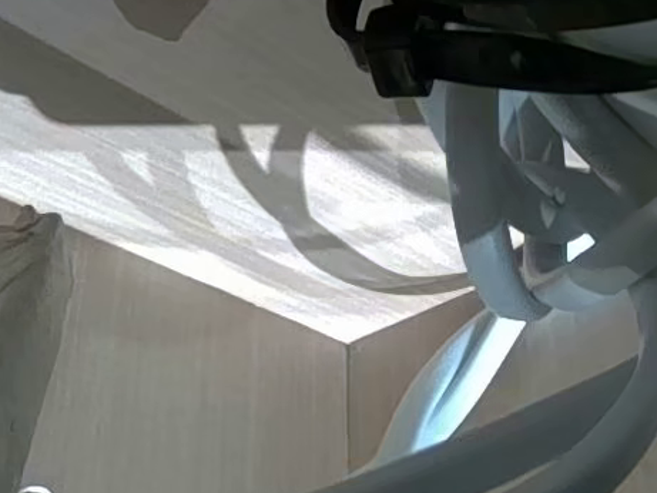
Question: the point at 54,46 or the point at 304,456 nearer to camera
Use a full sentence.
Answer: In the depth comparison of the point at 54,46 and the point at 304,456, the closer one is the point at 54,46.

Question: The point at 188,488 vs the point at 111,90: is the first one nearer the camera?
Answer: no

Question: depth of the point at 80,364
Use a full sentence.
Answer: The range from the camera to the point at 80,364 is 16.5 centimetres.

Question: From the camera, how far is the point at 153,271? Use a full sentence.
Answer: The picture puts the point at 153,271 at a depth of 18.2 centimetres.

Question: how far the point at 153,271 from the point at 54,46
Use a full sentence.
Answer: The distance of the point at 153,271 from the point at 54,46 is about 6.1 centimetres.

